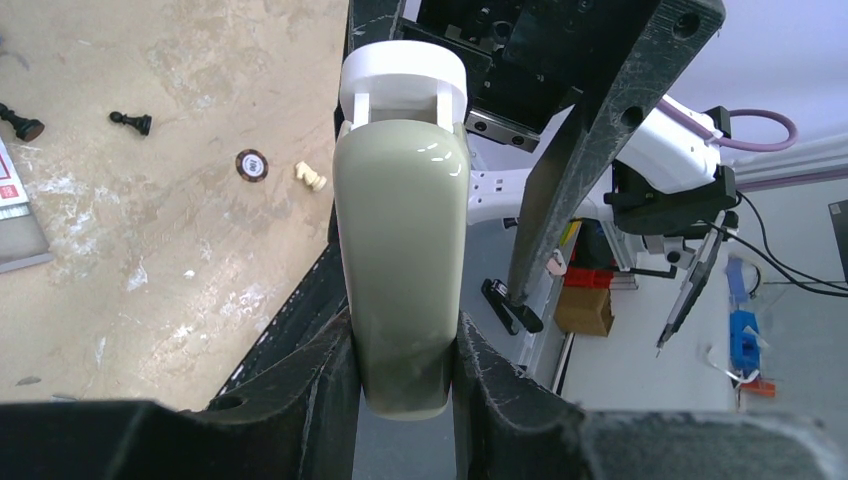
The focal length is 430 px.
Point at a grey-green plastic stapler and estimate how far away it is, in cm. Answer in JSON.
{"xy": [400, 230], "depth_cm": 8.8}
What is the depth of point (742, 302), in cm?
266.4
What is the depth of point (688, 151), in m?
0.36
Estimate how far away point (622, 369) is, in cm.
266.3
